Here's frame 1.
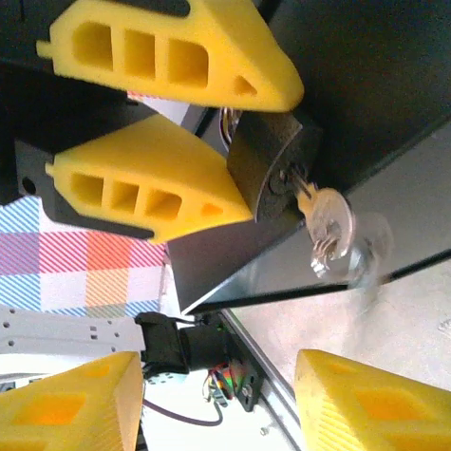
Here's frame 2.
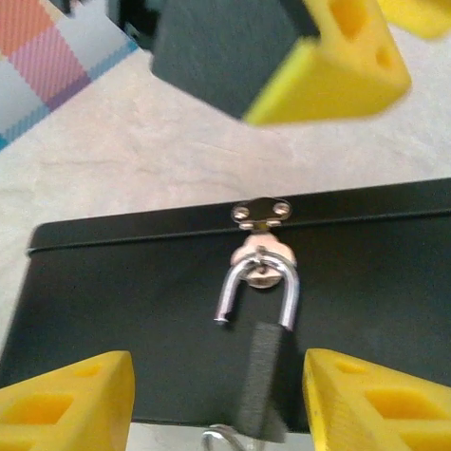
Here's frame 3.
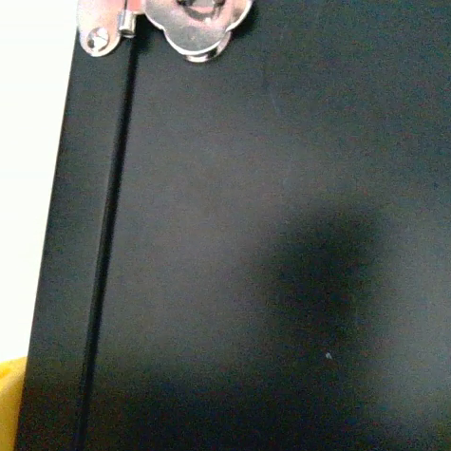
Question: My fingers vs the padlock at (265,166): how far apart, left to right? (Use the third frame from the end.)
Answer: right: 1.3 cm

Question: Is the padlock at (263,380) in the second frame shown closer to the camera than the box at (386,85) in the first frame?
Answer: nope

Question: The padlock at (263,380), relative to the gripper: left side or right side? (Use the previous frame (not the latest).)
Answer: right

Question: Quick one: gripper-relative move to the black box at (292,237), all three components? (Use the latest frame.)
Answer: right: 1.3 cm; up: 4.2 cm; back: 0.8 cm

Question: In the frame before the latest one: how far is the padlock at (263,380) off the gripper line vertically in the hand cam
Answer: down: 1.1 cm

